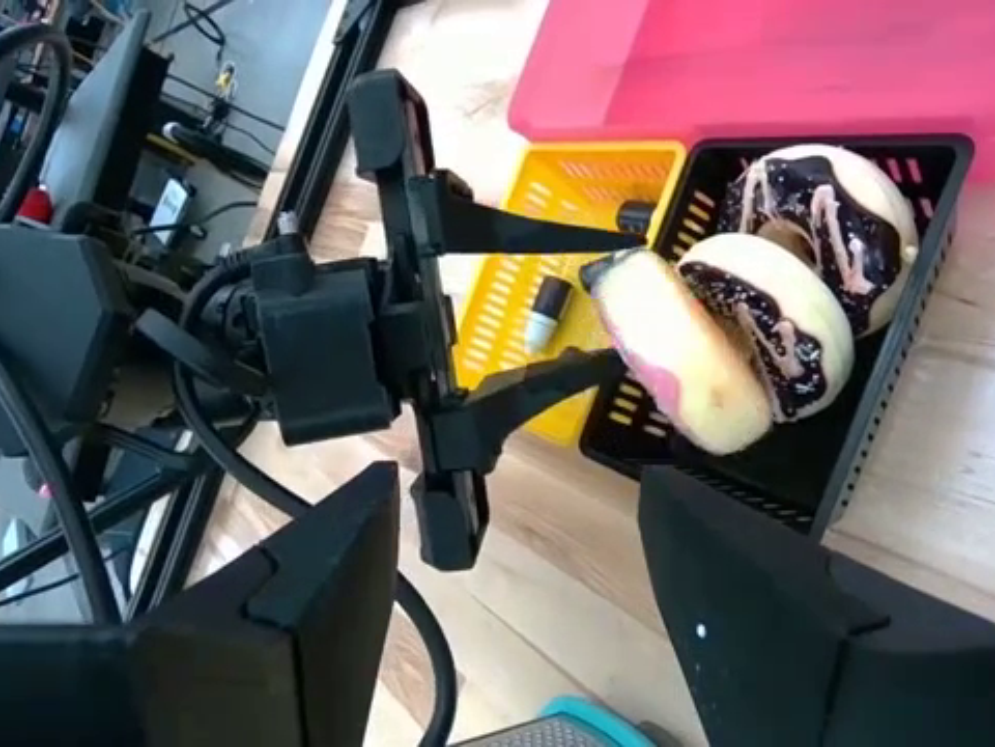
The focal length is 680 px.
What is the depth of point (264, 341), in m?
0.199
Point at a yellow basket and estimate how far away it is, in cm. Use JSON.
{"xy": [579, 177], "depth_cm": 39.3}
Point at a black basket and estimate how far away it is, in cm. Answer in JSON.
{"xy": [792, 476], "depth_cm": 29.4}
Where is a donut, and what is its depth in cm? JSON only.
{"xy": [811, 198], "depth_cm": 25.2}
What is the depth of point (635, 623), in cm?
33.2
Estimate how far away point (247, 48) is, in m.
3.676
